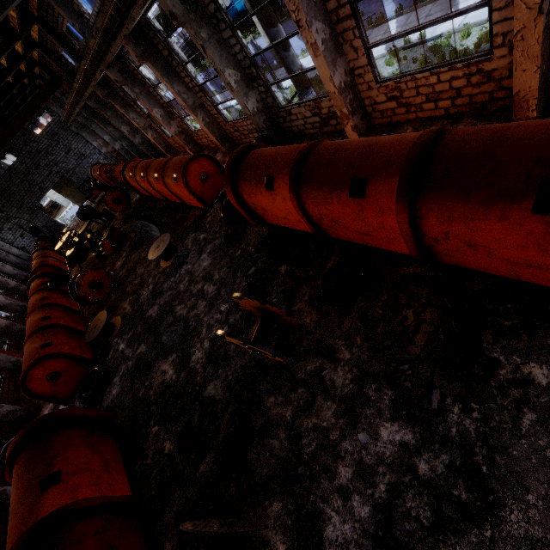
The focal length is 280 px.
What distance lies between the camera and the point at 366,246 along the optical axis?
7.04 metres

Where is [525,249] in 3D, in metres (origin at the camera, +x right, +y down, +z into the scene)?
(3.75, -0.38, 4.12)

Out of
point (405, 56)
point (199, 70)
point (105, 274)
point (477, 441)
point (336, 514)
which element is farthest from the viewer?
point (199, 70)

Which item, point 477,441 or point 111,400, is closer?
point 477,441

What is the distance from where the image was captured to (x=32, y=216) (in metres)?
35.1

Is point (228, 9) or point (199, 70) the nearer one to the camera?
point (228, 9)

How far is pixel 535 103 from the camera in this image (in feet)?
18.7

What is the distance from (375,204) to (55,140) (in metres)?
44.1

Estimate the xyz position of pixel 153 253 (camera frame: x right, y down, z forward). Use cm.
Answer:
(-586, -101, 1324)

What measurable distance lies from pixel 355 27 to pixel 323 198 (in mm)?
4733

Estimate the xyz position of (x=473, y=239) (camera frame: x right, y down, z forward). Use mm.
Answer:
(3298, -594, 4578)

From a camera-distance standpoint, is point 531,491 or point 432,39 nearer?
point 531,491

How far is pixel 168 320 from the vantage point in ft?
35.9

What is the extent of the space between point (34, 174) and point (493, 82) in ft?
149

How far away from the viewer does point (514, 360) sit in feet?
14.4

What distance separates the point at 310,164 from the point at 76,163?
138 ft

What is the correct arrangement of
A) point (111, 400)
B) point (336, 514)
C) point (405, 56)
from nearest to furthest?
point (336, 514) < point (111, 400) < point (405, 56)

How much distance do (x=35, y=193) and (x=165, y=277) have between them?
34.8 metres

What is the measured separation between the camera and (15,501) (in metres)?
6.65

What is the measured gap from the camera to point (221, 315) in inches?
359

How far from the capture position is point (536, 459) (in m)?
3.77

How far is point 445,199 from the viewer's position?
14.7ft

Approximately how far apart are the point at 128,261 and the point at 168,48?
11.2 m
